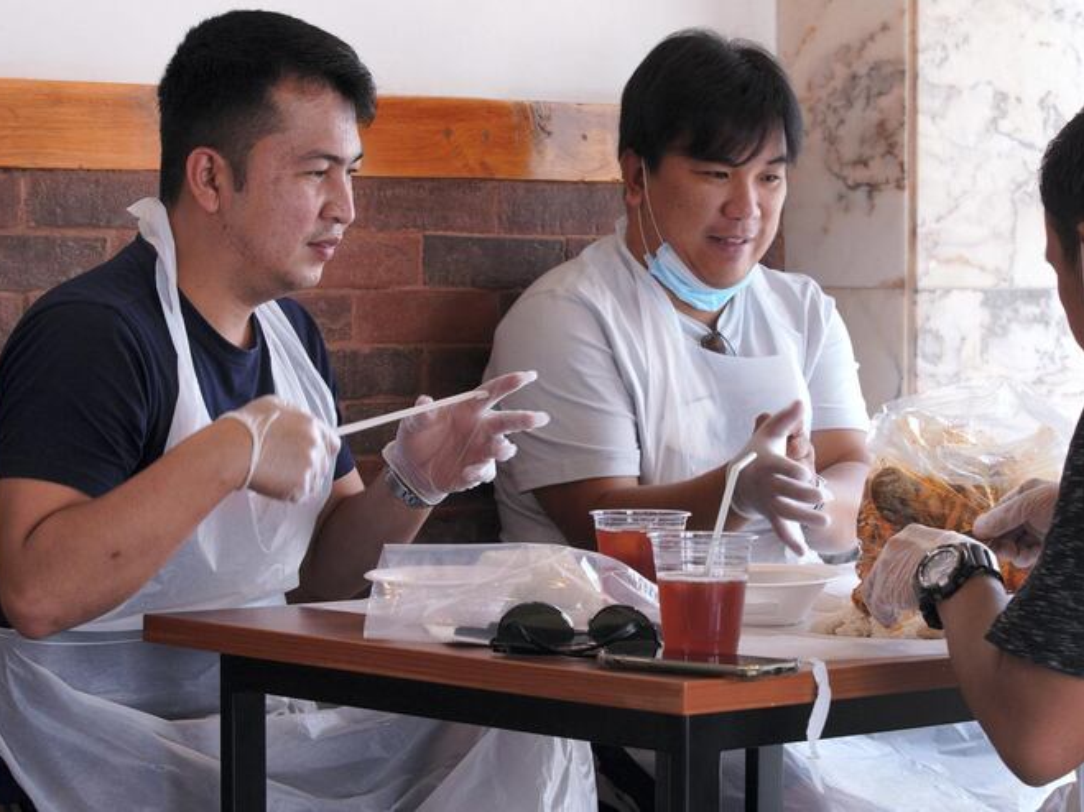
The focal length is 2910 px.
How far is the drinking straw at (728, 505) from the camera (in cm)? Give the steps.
Edge pixels: (752, 451), (707, 573)
Physical span ≈ 10.7 cm
Span in pixels = √((752 − 707)² + (573 − 451)²) = 130 px
Depth = focal length × physical span ÷ span in pixels = 2910 × 10.7 ÷ 130 = 239.5 cm
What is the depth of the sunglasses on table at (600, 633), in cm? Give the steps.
Edge pixels: (494, 628), (659, 634)
Physical span ≈ 13.6 cm
Span in pixels = √((659 − 494)² + (634 − 628)²) = 165 px
Depth = focal length × physical span ÷ span in pixels = 2910 × 13.6 ÷ 165 = 239.9 cm
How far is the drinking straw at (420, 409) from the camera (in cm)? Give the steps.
Edge pixels: (336, 432), (485, 392)
Physical span ≈ 14.8 cm
Span in pixels = √((485 − 336)² + (432 − 392)²) = 154 px
Depth = focal length × physical span ÷ span in pixels = 2910 × 14.8 ÷ 154 = 279.7 cm
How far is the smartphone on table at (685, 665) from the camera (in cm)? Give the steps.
Edge pixels: (596, 660), (798, 670)
Physical span ≈ 15.9 cm
Span in pixels = √((798 − 596)² + (670 − 660)²) = 202 px
Depth = focal length × physical span ÷ span in pixels = 2910 × 15.9 ÷ 202 = 229.1 cm
